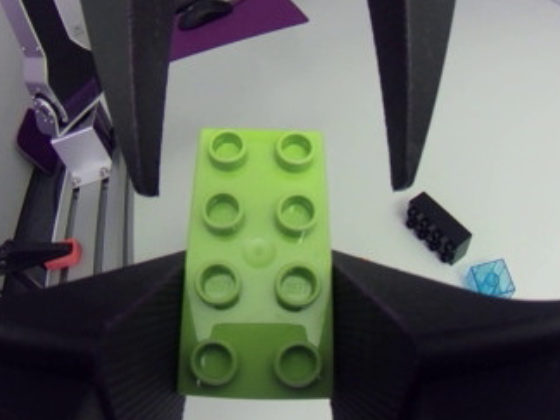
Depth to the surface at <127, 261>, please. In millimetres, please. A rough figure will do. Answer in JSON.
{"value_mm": 360}

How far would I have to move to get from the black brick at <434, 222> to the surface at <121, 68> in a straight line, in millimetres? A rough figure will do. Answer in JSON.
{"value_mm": 290}

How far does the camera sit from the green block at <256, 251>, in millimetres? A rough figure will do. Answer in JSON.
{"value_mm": 89}

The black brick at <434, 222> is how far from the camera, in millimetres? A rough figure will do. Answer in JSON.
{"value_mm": 316}

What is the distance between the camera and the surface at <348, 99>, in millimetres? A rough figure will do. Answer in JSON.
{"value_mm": 494}

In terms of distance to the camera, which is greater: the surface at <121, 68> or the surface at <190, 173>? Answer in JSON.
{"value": "surface at <190, 173>"}

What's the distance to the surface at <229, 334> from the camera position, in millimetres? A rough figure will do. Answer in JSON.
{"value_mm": 83}

